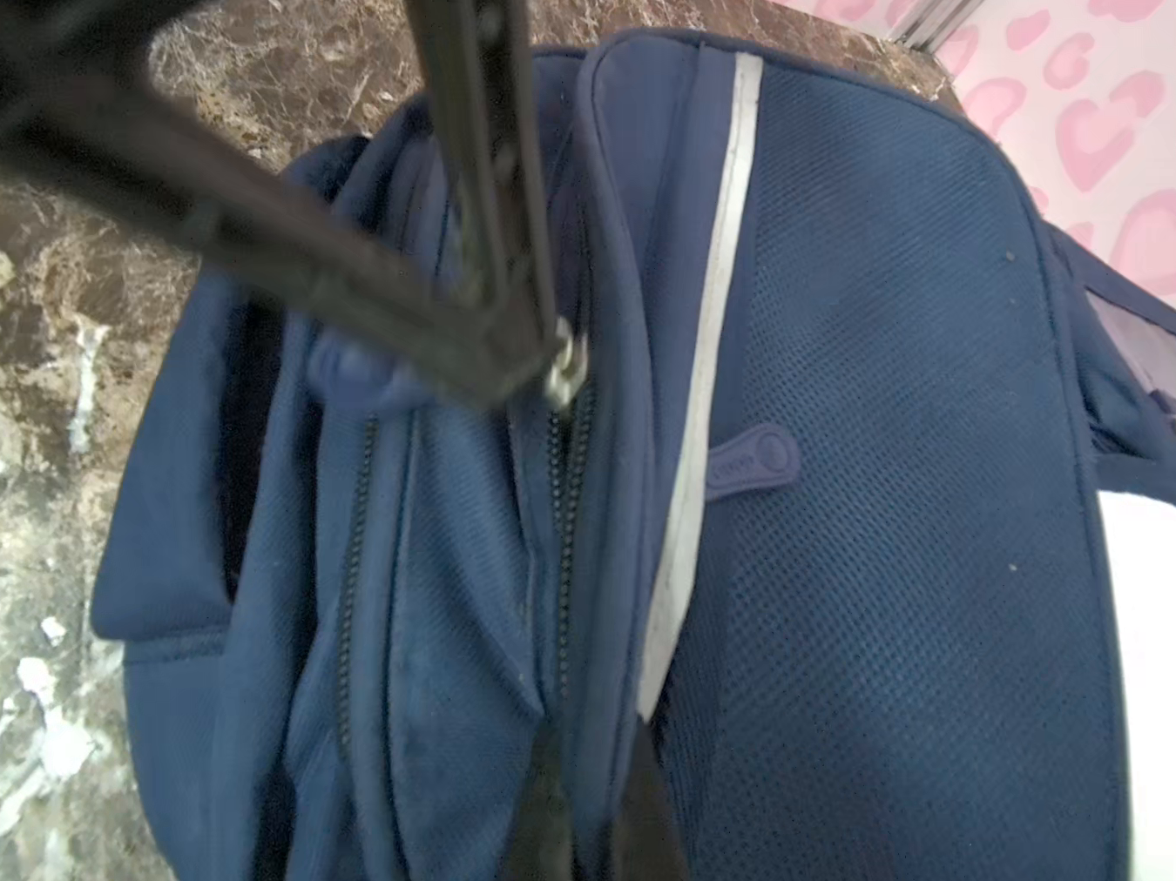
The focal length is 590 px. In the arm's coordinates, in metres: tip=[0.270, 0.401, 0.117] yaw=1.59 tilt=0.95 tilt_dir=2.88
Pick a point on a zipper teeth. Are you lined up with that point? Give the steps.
Zipper teeth: pixel (347, 604)
Spot straight below the gripper: (575, 709)
Offset right in the image ≈ -0.037 m
Offset up in the image ≈ 0.016 m
Image right, in the arm's axes = (cos(yaw), sin(yaw)) = (cos(1.59), sin(1.59)) = (-0.019, 1.000)
Image up, in the arm's axes = (-sin(yaw), cos(yaw)) = (-1.000, -0.019)
Move = offset right × image right + offset up × image up = -0.037 × (-0.019, 1.000) + 0.016 × (-1.000, -0.019) = (-0.015, -0.037) m
Target = tip + move = (0.270, 0.401) + (-0.015, -0.037) = (0.255, 0.364) m
Length of the move = √((-0.015)² + (-0.037)²) = 0.040 m
Lined up (within 0.02 m)? 0.040 ≥ 0.02, so no
